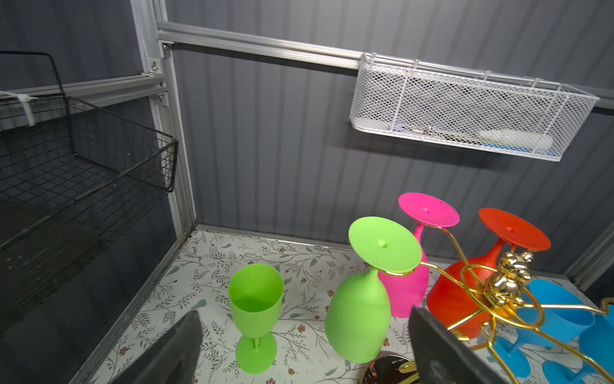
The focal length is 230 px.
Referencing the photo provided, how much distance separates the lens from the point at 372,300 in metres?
0.27

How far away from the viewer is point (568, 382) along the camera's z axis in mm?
436

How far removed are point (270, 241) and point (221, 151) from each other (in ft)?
0.88

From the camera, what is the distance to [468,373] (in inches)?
2.49

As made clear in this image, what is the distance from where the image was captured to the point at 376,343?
0.28 m

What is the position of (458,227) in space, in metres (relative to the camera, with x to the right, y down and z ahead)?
(0.441, 0.097, 0.666)

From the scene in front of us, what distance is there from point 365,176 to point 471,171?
26.4 cm

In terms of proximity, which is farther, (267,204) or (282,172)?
(267,204)

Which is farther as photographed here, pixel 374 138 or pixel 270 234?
pixel 270 234

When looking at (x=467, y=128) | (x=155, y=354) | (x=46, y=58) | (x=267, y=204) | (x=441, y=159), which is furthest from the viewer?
(x=267, y=204)

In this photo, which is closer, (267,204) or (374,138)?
(374,138)

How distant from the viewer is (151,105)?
1.656ft

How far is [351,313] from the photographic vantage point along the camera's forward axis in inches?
10.86

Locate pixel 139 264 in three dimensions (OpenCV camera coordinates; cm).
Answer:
(-39.3, 15.8, 53.2)

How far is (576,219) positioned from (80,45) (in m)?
1.15

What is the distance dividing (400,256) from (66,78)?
0.50 m

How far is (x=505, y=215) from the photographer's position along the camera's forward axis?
0.32 m

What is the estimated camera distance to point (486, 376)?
2.43 inches

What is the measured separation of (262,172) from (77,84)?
0.37m

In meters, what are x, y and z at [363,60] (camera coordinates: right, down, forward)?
(0.108, -0.235, 0.435)

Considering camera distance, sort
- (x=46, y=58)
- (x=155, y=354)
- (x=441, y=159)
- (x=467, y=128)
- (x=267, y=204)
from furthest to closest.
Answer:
(x=267, y=204) > (x=441, y=159) > (x=467, y=128) > (x=46, y=58) > (x=155, y=354)

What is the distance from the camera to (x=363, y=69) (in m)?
0.41

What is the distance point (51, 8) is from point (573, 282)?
132.0 centimetres
